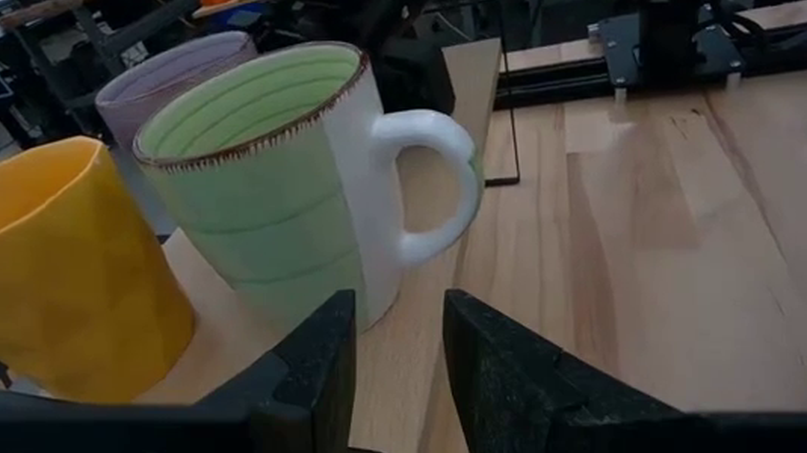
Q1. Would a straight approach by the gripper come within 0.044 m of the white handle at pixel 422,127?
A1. yes

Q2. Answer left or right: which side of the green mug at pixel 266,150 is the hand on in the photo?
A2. right

